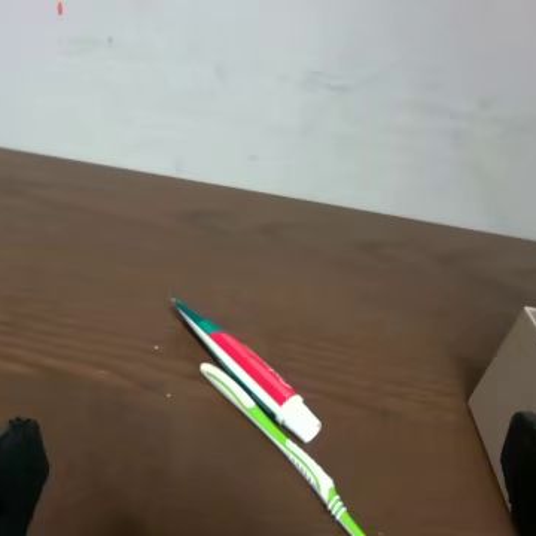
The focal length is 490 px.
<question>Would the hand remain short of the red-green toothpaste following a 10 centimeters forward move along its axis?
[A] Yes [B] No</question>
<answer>A</answer>
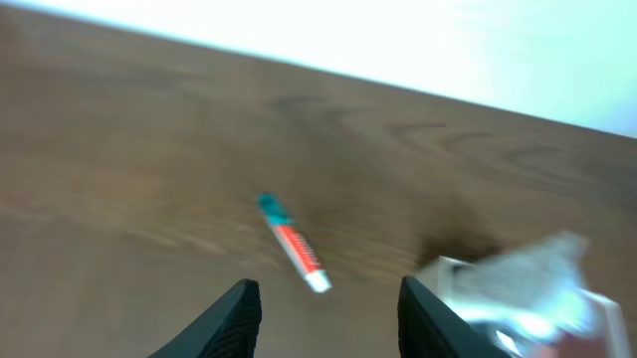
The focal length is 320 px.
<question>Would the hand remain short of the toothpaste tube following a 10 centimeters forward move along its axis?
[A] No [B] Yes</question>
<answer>B</answer>
